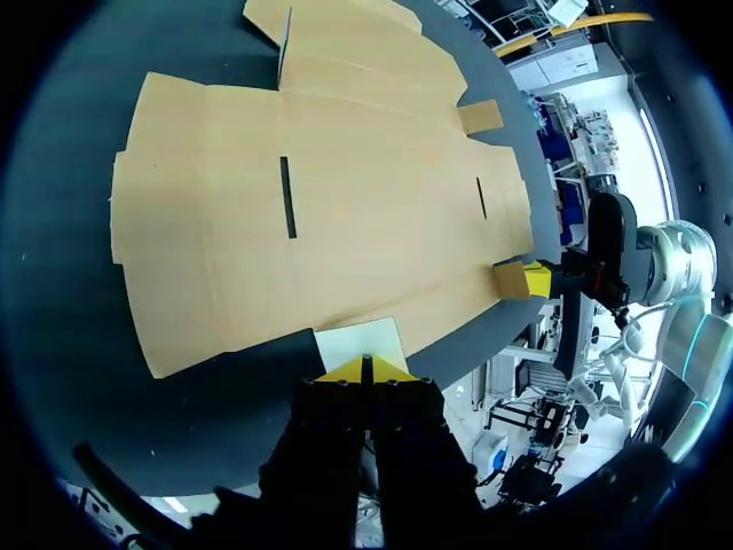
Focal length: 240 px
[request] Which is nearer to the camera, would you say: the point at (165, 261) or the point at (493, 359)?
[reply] point at (165, 261)
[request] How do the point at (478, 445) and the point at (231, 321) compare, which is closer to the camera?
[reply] point at (231, 321)
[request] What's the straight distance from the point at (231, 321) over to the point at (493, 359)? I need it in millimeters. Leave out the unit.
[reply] 1766
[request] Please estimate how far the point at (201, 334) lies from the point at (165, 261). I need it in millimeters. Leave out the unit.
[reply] 36
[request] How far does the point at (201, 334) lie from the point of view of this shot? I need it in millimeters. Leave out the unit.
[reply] 87
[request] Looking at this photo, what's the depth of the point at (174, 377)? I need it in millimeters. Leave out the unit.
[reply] 77
